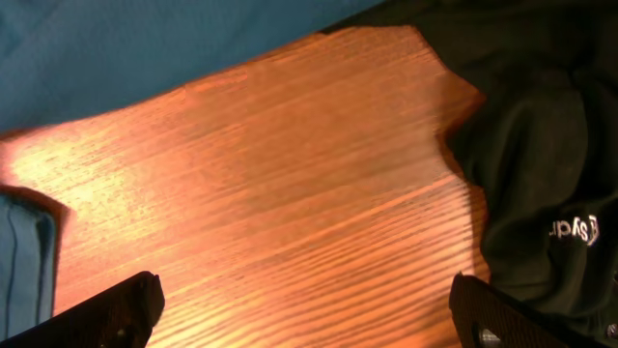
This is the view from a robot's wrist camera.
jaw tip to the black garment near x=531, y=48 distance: 22.2 cm
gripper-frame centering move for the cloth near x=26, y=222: left by 19.6 cm, down by 5.0 cm
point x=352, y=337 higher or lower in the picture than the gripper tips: lower
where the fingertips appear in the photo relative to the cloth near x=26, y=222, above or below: below
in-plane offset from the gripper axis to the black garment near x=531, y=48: right by 14.9 cm, up by 6.0 cm
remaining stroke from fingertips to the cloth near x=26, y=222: 10.9 cm
